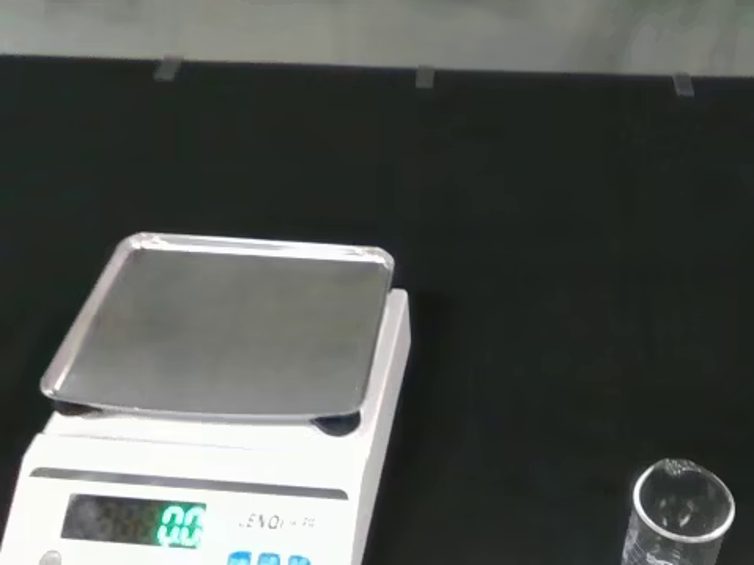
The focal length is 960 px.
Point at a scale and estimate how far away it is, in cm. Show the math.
Location: (200, 474)
Edge pixels: (52, 399), (380, 471)
Size in the image = √((380 − 52)² + (471 − 399)²) = 336 px
Real size ≈ 18.7 cm
Depth = focal length × real size ÷ size in the image = 960 × 18.7 ÷ 336 = 53.4 cm
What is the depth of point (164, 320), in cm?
59.1
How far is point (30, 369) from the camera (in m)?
0.657
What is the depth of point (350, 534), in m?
0.522
